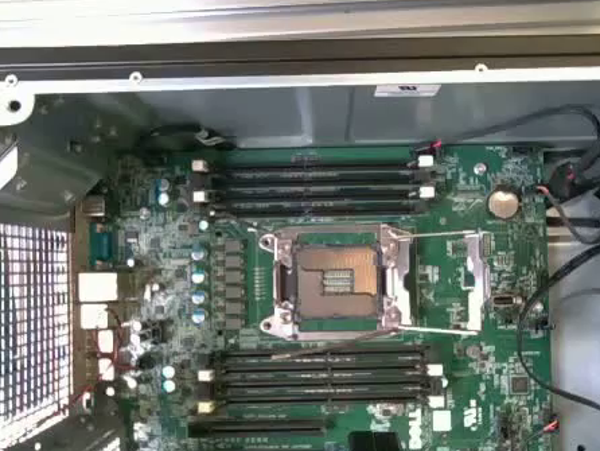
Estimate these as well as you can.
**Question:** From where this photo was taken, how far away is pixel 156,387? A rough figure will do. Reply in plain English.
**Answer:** 358 millimetres, roughly.

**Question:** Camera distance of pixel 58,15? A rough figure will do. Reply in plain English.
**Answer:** 402 millimetres, roughly.

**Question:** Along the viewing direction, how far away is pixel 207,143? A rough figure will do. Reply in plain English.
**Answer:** Its depth is about 351 millimetres.

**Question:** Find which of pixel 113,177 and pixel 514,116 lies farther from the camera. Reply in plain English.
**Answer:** Pixel 113,177 is the farther one.

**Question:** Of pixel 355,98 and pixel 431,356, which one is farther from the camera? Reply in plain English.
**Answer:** Pixel 431,356 is further.

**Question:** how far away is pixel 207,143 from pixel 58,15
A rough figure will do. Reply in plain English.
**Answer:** About 162 millimetres, straight-line.

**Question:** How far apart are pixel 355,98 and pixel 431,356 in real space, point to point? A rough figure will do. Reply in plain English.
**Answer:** Approximately 170 millimetres.

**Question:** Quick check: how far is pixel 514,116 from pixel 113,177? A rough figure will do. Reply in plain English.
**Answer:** I'd say 261 millimetres.

